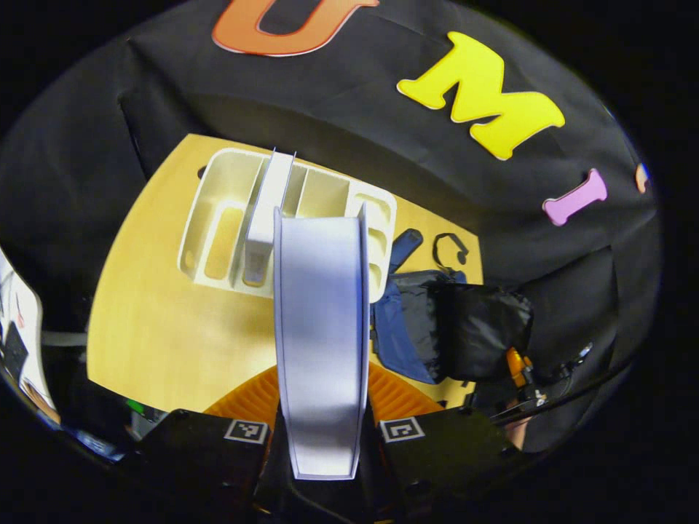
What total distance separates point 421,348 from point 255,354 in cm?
40.0

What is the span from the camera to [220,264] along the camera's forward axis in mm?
400

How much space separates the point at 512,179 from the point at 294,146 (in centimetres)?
60.8

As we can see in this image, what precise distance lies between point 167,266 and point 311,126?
476 mm

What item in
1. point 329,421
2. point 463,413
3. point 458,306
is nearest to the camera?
point 463,413

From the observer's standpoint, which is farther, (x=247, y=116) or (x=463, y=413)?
(x=247, y=116)

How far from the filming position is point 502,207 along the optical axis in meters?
0.611

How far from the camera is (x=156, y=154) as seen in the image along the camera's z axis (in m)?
0.489

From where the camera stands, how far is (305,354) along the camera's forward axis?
96 mm

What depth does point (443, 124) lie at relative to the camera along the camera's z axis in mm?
401

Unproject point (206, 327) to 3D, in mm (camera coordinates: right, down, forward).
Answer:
(-261, 139, 349)

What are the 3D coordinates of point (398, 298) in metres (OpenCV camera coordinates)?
(0.123, 0.101, 0.556)

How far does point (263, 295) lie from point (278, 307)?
34.9cm

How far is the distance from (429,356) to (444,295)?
18.6 cm

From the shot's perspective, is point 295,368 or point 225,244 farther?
point 225,244

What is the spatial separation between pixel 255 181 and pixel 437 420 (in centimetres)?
43.5

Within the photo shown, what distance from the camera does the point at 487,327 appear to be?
0.450 metres

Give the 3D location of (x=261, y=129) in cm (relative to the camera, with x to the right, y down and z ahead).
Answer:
(-21.2, -38.2, 46.0)

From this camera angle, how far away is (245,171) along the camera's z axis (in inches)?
13.74

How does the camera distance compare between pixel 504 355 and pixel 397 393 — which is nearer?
pixel 397 393

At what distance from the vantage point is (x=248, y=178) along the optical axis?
1.204 feet

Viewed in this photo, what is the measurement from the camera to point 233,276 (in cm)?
40.2

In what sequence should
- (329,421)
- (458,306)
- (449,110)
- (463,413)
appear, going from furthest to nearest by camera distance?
(458,306) > (449,110) > (329,421) > (463,413)
